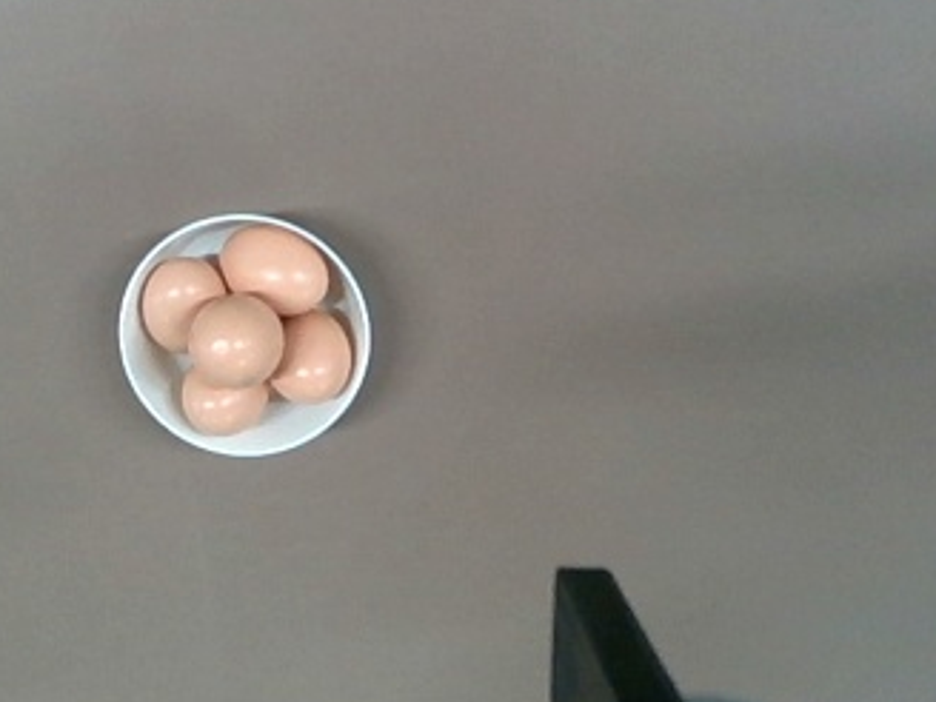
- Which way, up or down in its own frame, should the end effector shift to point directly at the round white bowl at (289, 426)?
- Down
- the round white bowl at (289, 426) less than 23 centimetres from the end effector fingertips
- No
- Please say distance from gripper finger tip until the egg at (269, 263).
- 35.3 centimetres
